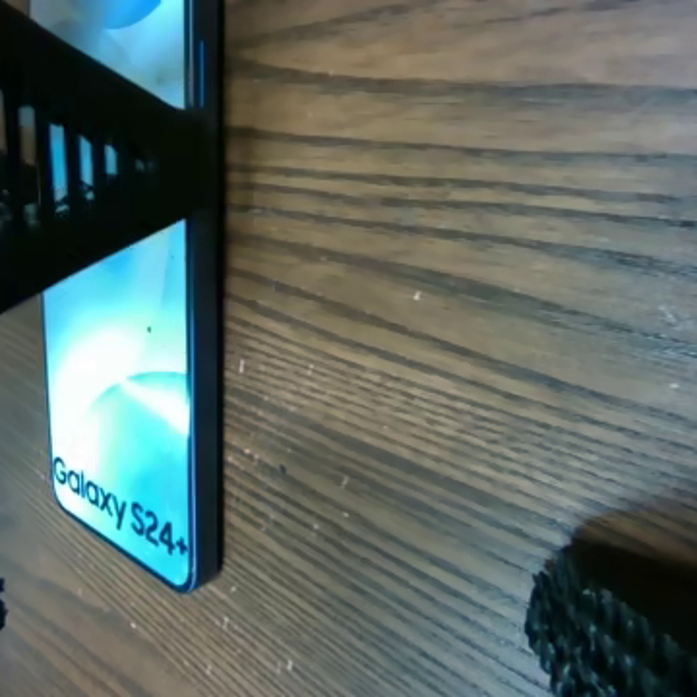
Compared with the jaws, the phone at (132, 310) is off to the left.
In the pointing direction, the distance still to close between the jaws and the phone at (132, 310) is 7.5 cm.
